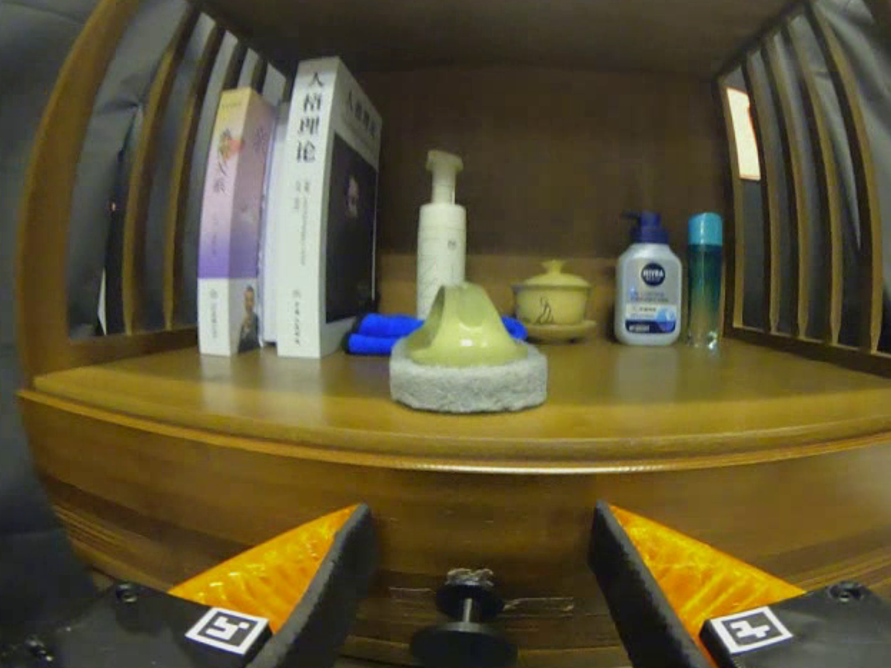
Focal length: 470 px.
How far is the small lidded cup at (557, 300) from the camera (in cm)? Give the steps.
Actual size ≈ 6.7 cm
Endpoints: (515, 304), (589, 298)
Size in the image = sqrt((589 - 515)^2 + (304 - 298)^2) = 74 px
Distance = focal length * actual size / size in the image = 470 * 6.7 / 74 = 42.6 cm
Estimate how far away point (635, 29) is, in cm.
37.0
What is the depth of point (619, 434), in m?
0.17
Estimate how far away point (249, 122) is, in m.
0.30
